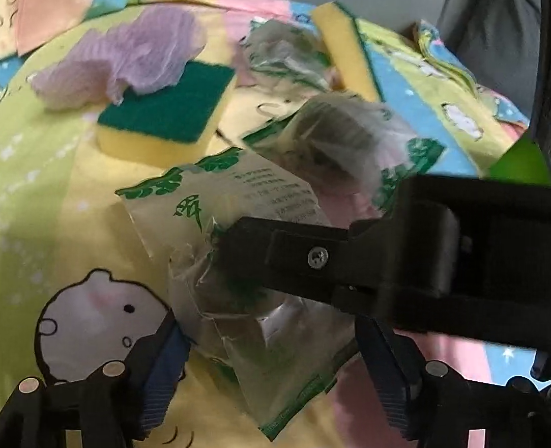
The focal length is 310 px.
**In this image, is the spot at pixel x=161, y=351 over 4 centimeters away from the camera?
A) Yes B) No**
A

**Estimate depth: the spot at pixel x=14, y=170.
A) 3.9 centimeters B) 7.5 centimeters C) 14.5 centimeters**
C

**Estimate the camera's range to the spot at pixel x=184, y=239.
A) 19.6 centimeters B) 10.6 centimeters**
B

